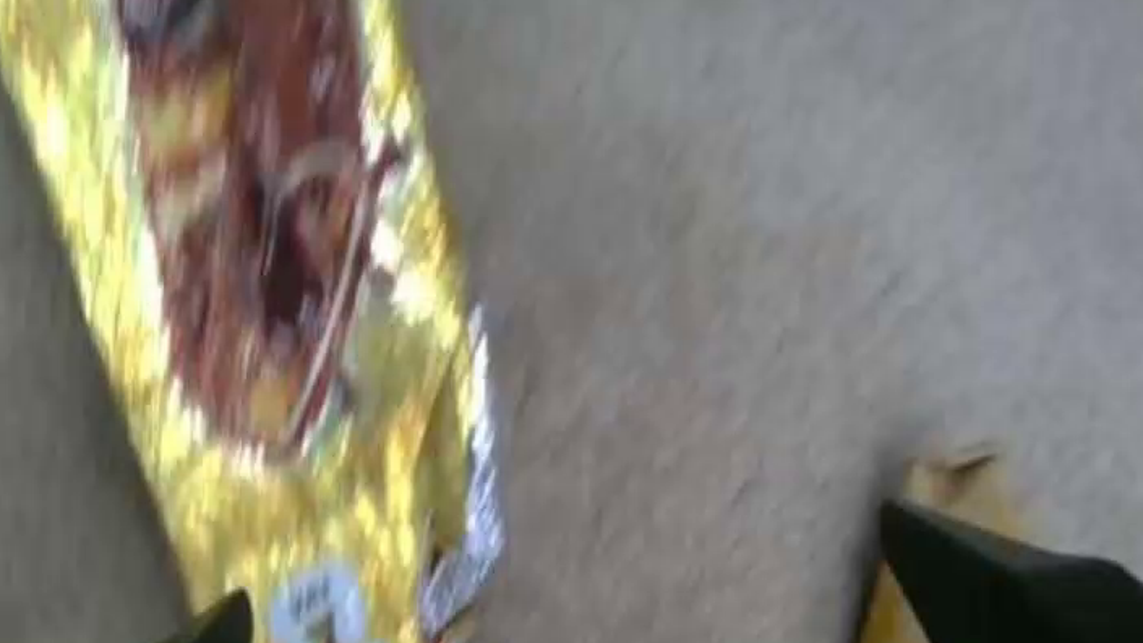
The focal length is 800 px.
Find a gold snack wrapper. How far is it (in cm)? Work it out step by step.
Position in the image: (192, 28)
Opposite edges: (114, 390), (463, 273)
Size in pixels = sqrt((463 - 114)**2 + (390 - 273)**2) = 368 px
Actual size ~ 6.6 cm
Distance from the camera = focal length * actual size / size in pixels = 800 * 6.6 / 368 = 14.3 cm
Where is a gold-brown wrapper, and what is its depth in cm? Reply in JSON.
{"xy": [365, 530], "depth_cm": 15.2}
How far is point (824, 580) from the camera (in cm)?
22.4
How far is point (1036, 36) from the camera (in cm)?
26.3
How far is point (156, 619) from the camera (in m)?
0.151
